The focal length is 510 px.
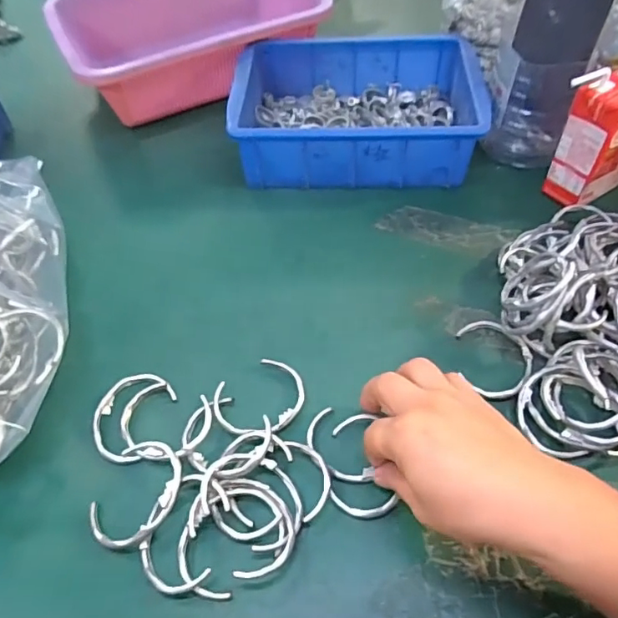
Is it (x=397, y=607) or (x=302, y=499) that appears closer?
(x=397, y=607)

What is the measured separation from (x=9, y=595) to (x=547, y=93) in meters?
0.583

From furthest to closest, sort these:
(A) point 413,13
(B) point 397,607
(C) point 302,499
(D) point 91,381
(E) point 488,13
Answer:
(A) point 413,13
(E) point 488,13
(D) point 91,381
(C) point 302,499
(B) point 397,607

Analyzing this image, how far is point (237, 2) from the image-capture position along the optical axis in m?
0.710

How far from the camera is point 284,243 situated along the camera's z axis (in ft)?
1.572

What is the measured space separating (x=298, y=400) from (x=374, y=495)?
0.282 ft

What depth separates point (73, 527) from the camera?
1.088 ft

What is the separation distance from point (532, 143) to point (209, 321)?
386 millimetres

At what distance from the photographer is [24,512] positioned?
1.113 feet

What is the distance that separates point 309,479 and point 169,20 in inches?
25.59

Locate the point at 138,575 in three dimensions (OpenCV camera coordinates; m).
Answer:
(-0.104, 0.162, 0.311)

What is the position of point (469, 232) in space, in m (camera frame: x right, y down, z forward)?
(0.148, -0.070, 0.472)

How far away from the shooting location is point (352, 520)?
0.324 m

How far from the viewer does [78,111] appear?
1.991ft

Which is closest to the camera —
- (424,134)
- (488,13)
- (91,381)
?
(91,381)

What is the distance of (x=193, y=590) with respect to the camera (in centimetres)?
30.3

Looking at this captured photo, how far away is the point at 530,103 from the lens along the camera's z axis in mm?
501

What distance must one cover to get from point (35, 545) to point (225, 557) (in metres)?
0.123

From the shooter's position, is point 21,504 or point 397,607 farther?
point 21,504

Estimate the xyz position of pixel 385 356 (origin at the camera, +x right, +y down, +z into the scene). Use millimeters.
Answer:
(60, 37, 400)

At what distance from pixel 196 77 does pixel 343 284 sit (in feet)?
1.004

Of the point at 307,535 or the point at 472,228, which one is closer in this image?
the point at 307,535

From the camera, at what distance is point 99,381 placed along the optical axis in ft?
1.289
